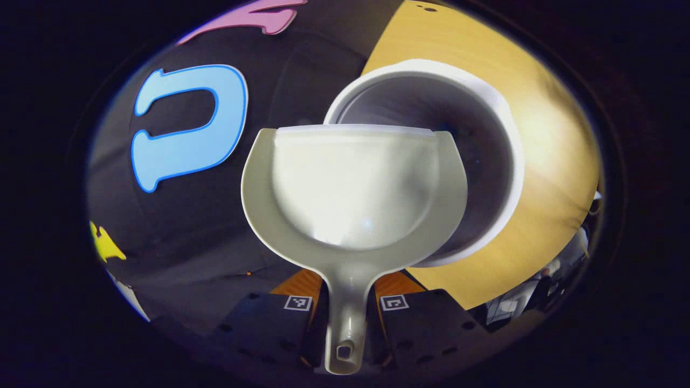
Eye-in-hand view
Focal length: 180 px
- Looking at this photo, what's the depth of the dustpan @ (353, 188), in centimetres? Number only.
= 14.5
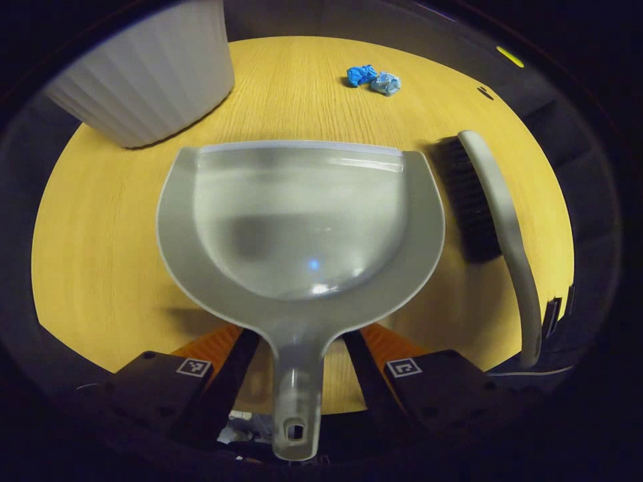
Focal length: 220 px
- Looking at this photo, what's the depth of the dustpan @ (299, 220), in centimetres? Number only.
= 15.3
